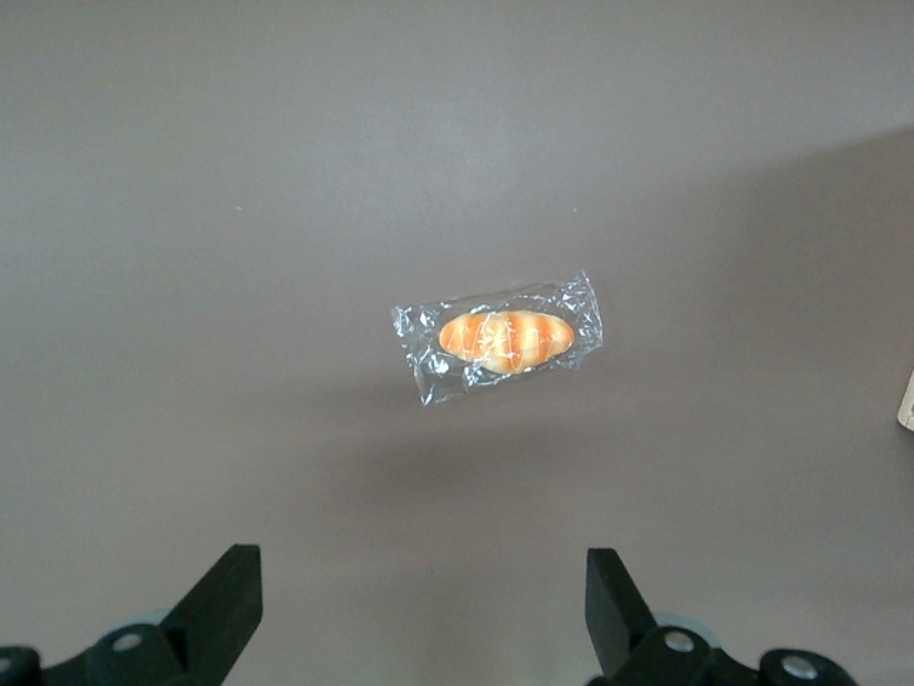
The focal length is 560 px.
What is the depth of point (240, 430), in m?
0.564
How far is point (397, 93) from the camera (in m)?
0.515
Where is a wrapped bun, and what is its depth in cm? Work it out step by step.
Position in the image: (506, 337)
Edge pixels: (443, 347), (574, 338)
Apparent span = sqrt((574 - 443)^2 + (347 - 338)^2) = 131 px
Physical span ≈ 12.8 cm
Distance = focal length * physical span / apparent span = 560 * 12.8 / 131 = 54.7 cm
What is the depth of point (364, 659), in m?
0.611
